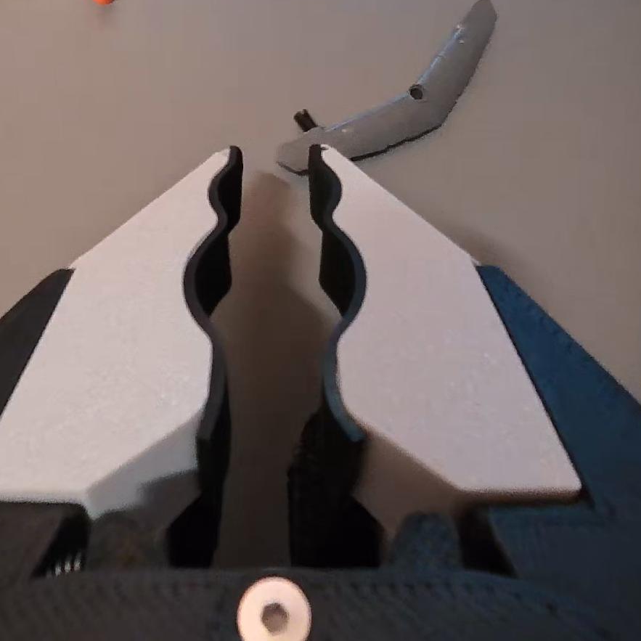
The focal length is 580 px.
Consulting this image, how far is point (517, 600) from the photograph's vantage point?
5.7cm

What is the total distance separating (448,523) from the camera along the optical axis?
2.58 inches

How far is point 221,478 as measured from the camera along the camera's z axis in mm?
148

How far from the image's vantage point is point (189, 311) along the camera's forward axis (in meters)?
0.085

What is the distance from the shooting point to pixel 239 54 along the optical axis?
182mm
